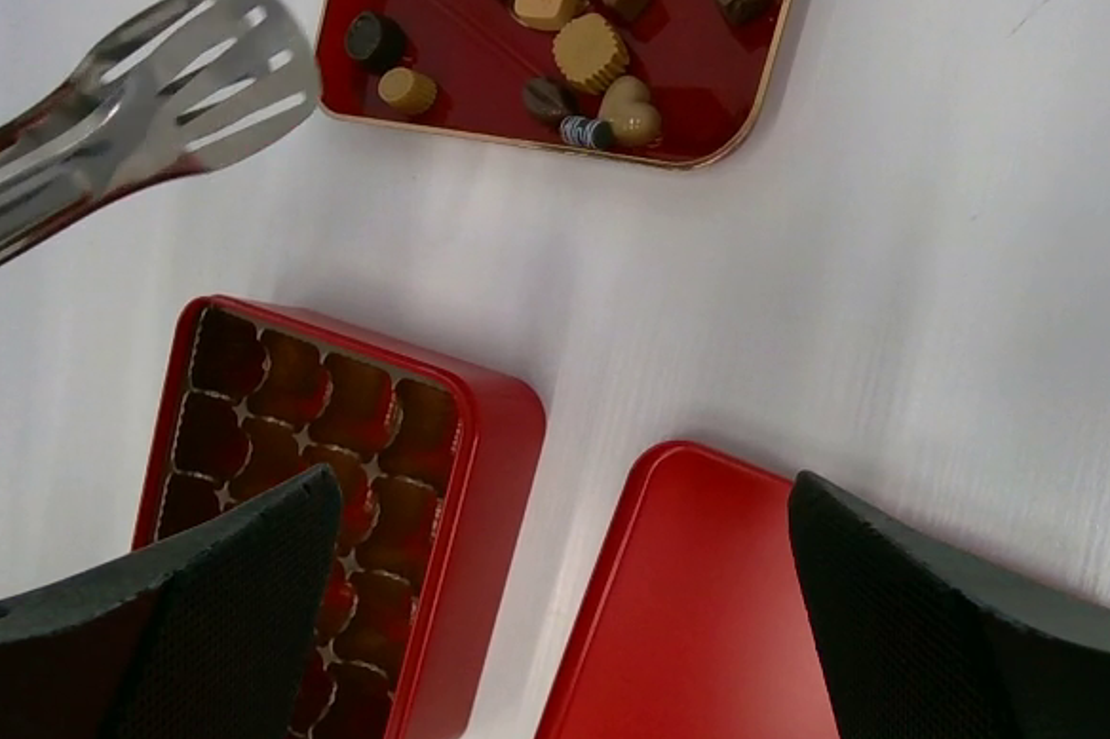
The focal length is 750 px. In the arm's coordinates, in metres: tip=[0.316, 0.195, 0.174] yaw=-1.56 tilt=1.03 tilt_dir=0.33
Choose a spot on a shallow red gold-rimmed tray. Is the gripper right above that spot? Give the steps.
Shallow red gold-rimmed tray: pixel (706, 67)
Going straight down, the gripper lands at: (757, 472)
Offset right in the picture ≈ -0.016 m
Offset up in the picture ≈ 0.164 m
Picture right, in the arm's axes = (cos(yaw), sin(yaw)) = (cos(-1.56), sin(-1.56)) = (0.011, -1.000)
Picture up, in the arm's axes = (-sin(yaw), cos(yaw)) = (1.000, 0.011)
Move = offset right · picture right + offset up · picture up = -0.016 · (0.011, -1.000) + 0.164 · (1.000, 0.011) = (0.164, 0.018) m
Target = tip + move = (0.316, 0.195) + (0.164, 0.018) = (0.480, 0.213) m
Distance to move = √(0.164² + 0.018²) = 0.165 m
Lined up (within 0.02 m)? 0.165 ≥ 0.02, so no
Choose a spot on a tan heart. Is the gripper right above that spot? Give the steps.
Tan heart: pixel (630, 113)
Going straight down, the gripper lands at: (757, 472)
Offset right in the picture ≈ -0.045 m
Offset up in the picture ≈ 0.146 m
Picture right, in the arm's axes = (cos(yaw), sin(yaw)) = (cos(-1.56), sin(-1.56)) = (0.011, -1.000)
Picture up, in the arm's axes = (-sin(yaw), cos(yaw)) = (1.000, 0.011)
Move = offset right · picture right + offset up · picture up = -0.045 · (0.011, -1.000) + 0.146 · (1.000, 0.011) = (0.146, 0.047) m
Target = tip + move = (0.316, 0.195) + (0.146, 0.047) = (0.462, 0.242) m
Distance to move = √(0.146² + 0.047²) = 0.153 m
Lined up (within 0.02 m)? 0.153 ≥ 0.02, so no
